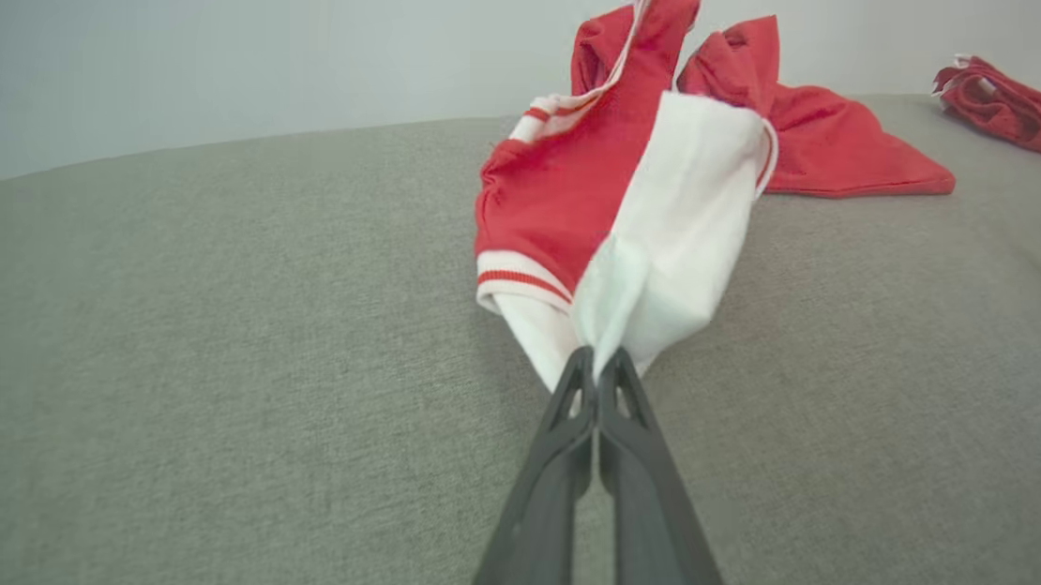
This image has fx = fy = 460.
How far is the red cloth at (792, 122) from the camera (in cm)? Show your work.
True size ≈ 15.4 cm
Endpoints: (703, 44), (873, 194)
Apparent size = √((873 - 703)² + (194 - 44)²) = 227 px
Distance = focal length · true size / apparent size = 460 · 15.4 / 227 = 31.2 cm
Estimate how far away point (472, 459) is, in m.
0.164
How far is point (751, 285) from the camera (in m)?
0.241
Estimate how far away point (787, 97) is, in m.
0.324
